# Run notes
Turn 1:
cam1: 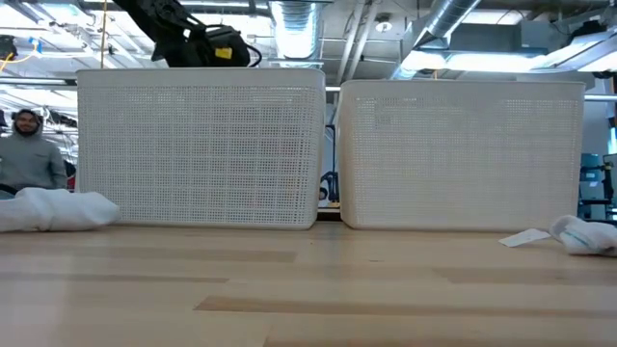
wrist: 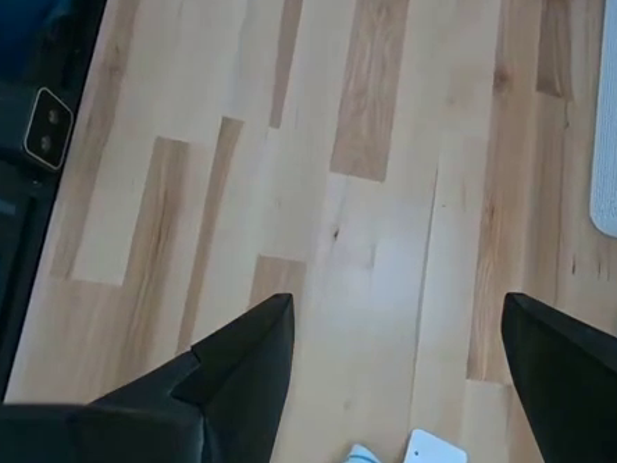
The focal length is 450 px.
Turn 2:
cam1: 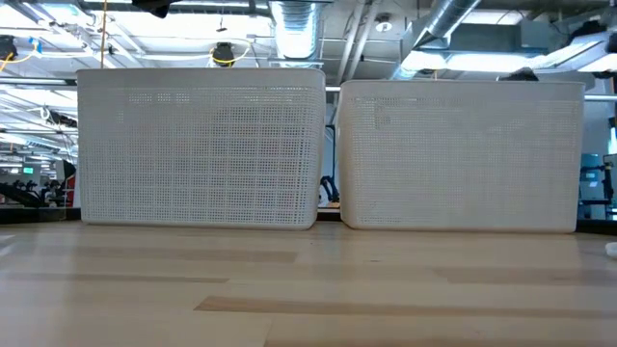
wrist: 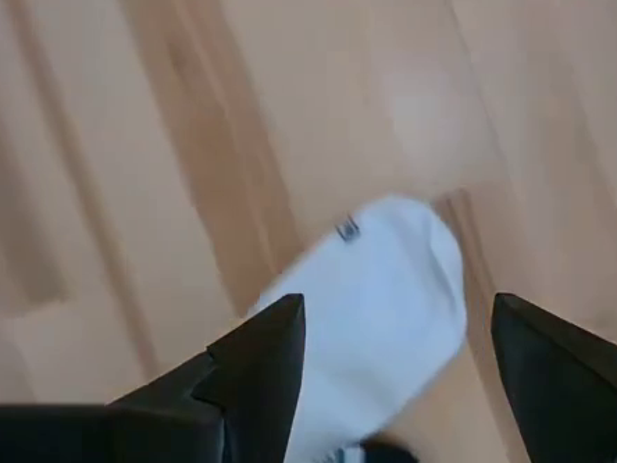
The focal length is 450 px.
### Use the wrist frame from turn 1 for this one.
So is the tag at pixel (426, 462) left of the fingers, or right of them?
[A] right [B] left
[A]

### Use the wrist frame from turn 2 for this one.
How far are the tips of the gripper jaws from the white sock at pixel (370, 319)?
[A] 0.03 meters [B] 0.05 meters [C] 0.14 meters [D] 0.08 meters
[D]

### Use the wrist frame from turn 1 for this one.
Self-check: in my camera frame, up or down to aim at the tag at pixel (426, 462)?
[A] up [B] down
[B]

